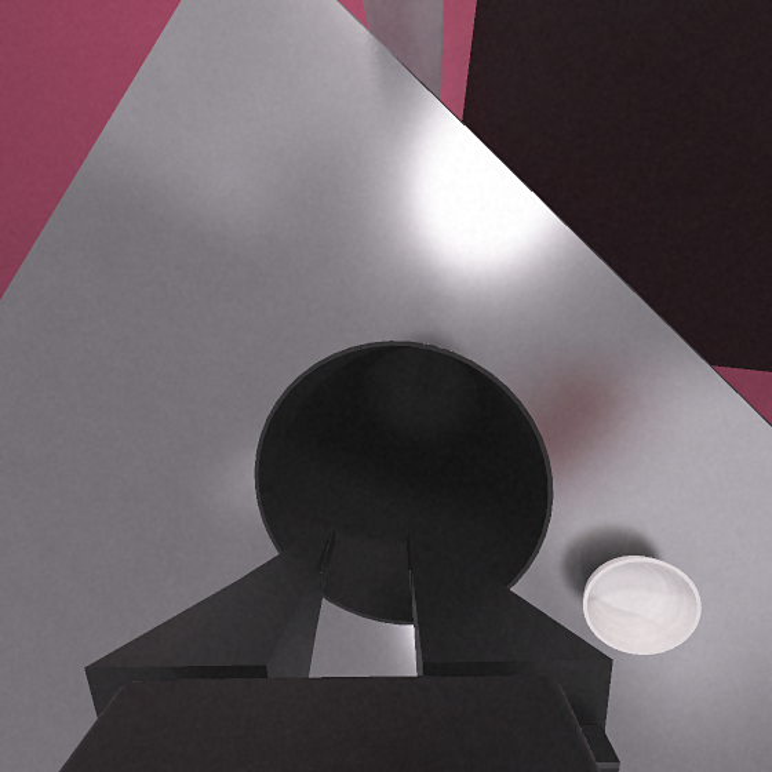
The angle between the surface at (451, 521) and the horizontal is 88 degrees.
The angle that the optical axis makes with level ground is 78 degrees.
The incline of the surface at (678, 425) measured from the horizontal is 0 degrees.
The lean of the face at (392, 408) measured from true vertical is 90 degrees.
